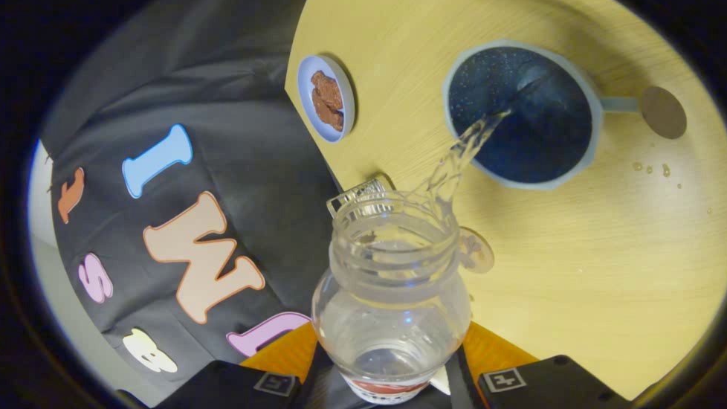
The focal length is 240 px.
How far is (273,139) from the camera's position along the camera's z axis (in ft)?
2.356

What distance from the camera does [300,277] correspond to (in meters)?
0.684

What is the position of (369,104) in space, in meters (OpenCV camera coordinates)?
(0.005, -0.188, 0.369)

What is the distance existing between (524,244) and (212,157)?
0.824 metres

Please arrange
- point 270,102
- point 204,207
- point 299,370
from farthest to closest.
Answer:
point 270,102, point 204,207, point 299,370

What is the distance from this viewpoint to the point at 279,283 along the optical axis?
66.2 cm

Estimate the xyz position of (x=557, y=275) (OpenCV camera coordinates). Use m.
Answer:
(0.223, 0.091, 0.204)

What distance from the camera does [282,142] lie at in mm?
725

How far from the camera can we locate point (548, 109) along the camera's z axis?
127 mm

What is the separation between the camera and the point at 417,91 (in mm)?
266

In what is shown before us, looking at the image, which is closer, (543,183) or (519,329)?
(543,183)

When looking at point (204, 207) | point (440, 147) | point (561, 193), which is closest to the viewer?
point (561, 193)

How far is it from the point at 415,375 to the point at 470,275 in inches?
13.43

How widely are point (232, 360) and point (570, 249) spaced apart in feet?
3.097

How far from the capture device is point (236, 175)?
0.672 m

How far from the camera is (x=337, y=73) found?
34.5 centimetres

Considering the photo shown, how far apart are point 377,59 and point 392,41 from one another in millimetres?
47

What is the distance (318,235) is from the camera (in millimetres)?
718

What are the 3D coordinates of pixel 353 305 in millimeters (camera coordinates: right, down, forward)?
(-5, 43, 85)

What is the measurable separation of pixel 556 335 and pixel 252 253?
2.476ft

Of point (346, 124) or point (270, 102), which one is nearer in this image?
point (346, 124)

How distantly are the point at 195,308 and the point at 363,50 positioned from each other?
0.866 m

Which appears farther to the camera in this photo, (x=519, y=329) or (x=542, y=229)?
(x=519, y=329)
